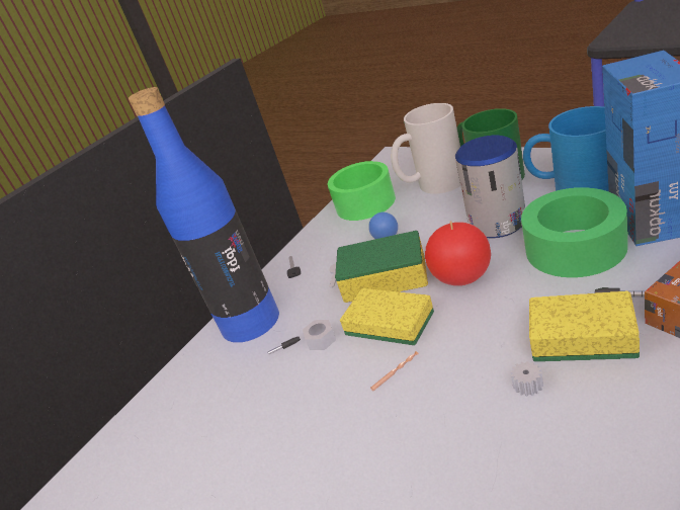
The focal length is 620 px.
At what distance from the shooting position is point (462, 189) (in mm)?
760

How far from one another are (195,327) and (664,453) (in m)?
0.853

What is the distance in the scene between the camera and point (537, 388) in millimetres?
551

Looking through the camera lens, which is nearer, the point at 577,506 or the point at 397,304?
the point at 577,506

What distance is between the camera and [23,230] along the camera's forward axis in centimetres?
87.6

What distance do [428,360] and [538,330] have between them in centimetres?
11.6

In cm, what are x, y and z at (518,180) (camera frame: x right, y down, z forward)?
(21.6, -9.0, 73.9)

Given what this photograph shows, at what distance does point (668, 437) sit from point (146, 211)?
833 millimetres

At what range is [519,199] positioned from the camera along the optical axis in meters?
0.750

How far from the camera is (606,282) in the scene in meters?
0.648

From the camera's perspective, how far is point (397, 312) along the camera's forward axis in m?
0.667

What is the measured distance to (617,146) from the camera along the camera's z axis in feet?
2.201

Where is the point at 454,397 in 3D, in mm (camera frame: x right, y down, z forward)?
(108, 134, 579)

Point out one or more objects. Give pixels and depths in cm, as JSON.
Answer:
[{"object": "sponge", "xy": [388, 316], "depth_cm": 66.6}, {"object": "bottle", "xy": [205, 229], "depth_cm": 65.9}, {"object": "gear", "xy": [527, 378], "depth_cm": 55.0}]

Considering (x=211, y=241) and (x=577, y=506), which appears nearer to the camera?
(x=577, y=506)

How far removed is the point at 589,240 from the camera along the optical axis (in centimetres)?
63.9

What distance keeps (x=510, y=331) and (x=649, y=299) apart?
134 mm
